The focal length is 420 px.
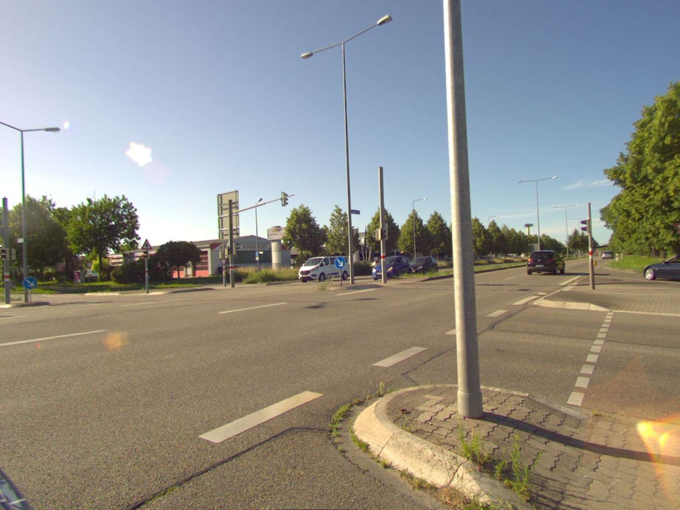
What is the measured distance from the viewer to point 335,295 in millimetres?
17513

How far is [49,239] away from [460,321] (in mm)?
47278

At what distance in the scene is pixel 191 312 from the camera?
12957 millimetres

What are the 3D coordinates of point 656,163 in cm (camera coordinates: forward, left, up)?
(2873, -2063, 583)

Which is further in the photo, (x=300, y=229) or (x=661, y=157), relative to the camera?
(x=300, y=229)

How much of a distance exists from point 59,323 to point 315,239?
126ft

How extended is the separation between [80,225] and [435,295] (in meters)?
48.8

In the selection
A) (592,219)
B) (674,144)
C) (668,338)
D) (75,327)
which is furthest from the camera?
(674,144)

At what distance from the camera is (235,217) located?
30.4 metres

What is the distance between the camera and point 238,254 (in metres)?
30.7

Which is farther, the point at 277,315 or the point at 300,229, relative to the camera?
the point at 300,229

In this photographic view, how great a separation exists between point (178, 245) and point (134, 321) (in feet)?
129

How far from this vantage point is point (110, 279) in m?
50.7

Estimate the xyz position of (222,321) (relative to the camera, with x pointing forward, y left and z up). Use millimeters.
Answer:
(10908, 3058, -1673)

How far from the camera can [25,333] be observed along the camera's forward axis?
9487 millimetres

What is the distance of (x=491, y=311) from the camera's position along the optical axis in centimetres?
1186

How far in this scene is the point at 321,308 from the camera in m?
13.2

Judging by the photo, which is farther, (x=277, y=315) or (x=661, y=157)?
(x=661, y=157)

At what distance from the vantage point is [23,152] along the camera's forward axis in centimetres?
2022

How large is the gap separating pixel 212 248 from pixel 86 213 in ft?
50.3

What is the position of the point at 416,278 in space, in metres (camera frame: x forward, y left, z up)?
(26.70, -4.76, -1.42)

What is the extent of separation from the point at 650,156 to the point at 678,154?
9.52 ft

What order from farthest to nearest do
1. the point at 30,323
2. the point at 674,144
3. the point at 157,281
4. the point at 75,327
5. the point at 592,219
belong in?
the point at 157,281 > the point at 674,144 > the point at 592,219 > the point at 30,323 > the point at 75,327
